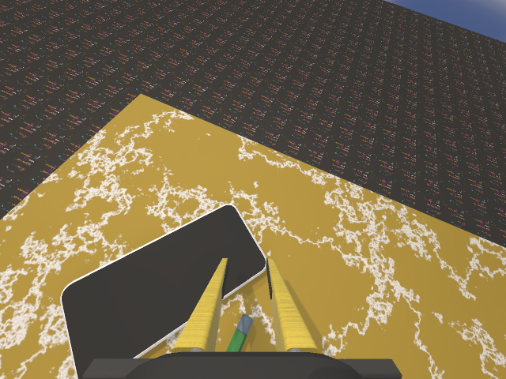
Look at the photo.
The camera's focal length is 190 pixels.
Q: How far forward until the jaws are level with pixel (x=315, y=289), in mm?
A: 15 millimeters
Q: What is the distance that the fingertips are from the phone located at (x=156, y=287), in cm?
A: 7.6 centimeters
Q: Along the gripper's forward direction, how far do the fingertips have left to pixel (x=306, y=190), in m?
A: 0.080 meters
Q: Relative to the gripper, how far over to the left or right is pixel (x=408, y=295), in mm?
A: 152 millimeters right
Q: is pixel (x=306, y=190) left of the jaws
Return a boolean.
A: false
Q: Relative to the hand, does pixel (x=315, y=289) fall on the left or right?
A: right
